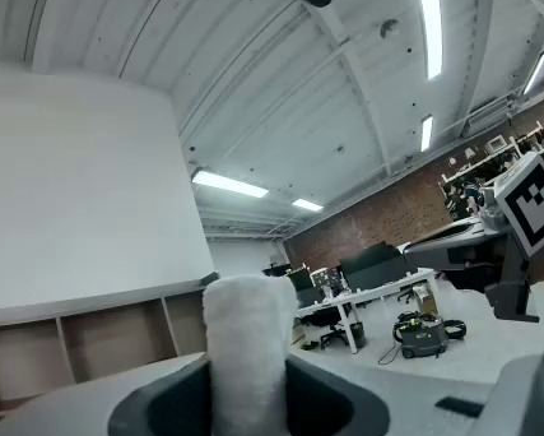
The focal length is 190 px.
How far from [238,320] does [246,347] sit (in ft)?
0.048

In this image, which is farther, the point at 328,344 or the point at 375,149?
the point at 375,149

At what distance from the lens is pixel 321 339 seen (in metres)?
2.863

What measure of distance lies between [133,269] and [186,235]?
0.318 m

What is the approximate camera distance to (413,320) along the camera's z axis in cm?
155.0

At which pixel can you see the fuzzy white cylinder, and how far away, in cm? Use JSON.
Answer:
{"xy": [249, 367], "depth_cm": 7.8}

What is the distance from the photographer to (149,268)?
63.8 cm

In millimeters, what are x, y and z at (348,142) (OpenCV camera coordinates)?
(1301, -1305, 3241)

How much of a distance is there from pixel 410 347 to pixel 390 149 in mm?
3598

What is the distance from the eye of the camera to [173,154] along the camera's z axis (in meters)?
1.083

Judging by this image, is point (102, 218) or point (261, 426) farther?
point (102, 218)

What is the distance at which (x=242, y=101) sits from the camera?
73.88 inches

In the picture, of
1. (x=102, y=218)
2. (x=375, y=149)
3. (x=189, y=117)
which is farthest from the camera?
(x=375, y=149)

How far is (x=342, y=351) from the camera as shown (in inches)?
91.42

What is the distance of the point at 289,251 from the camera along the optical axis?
6.137 metres

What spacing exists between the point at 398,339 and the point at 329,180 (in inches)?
131.29

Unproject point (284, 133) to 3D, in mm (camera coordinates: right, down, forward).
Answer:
(183, -1123, 2549)

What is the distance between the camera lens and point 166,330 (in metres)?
0.484
